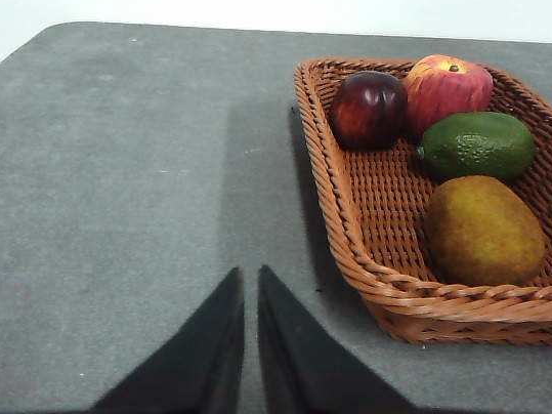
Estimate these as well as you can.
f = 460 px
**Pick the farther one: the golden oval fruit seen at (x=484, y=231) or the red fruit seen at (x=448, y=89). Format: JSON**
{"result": "red fruit"}

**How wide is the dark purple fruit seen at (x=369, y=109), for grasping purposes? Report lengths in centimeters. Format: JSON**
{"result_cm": 6.0}

